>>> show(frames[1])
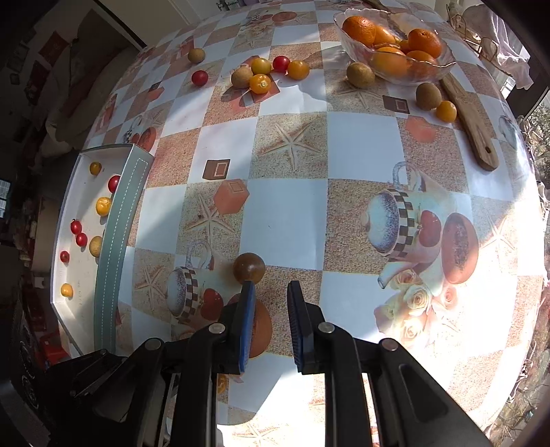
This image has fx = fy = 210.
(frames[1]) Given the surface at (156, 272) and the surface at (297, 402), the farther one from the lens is the surface at (156, 272).
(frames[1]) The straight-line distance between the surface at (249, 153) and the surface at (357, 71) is 126 mm.
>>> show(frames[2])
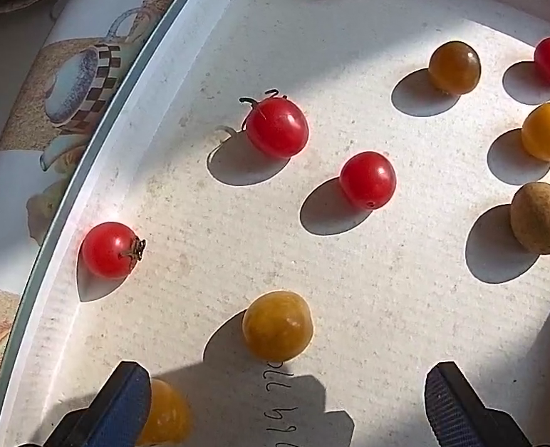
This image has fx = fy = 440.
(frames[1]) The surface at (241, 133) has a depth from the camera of 178 mm.
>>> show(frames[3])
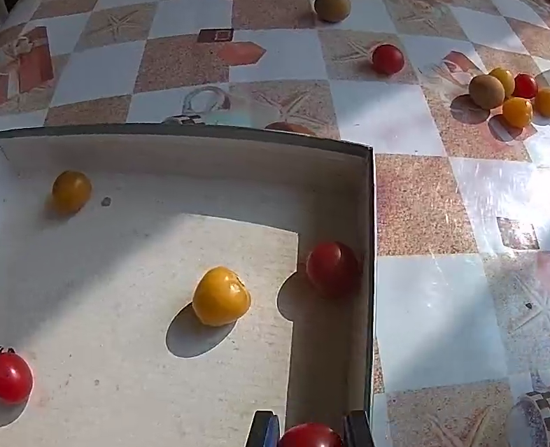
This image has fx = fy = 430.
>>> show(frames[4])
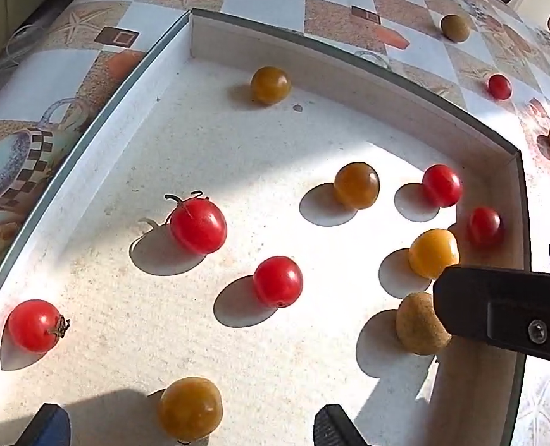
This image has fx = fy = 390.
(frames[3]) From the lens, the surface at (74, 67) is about 291 mm away.
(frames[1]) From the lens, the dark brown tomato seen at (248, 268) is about 145 mm away.
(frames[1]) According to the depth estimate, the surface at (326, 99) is 159 mm from the camera.
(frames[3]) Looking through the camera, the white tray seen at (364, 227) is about 186 mm away.
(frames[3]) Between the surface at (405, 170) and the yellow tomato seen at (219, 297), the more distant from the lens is the surface at (405, 170).
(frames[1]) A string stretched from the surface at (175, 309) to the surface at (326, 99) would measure 235 mm.
